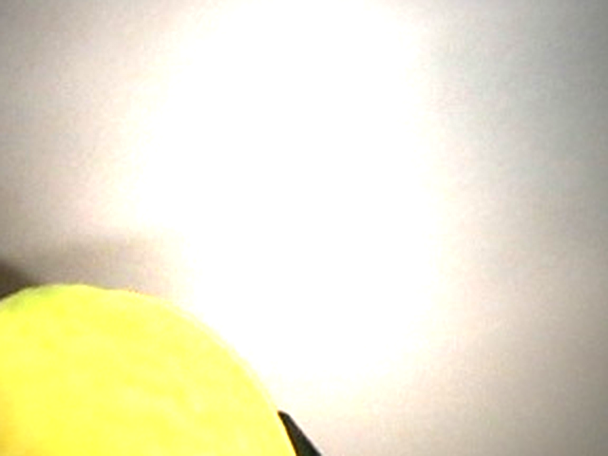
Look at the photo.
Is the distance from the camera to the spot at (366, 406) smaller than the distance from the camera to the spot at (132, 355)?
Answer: no
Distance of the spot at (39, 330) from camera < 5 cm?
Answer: no
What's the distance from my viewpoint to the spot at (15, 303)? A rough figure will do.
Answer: 12 cm
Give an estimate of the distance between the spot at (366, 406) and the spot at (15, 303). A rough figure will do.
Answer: 21 cm
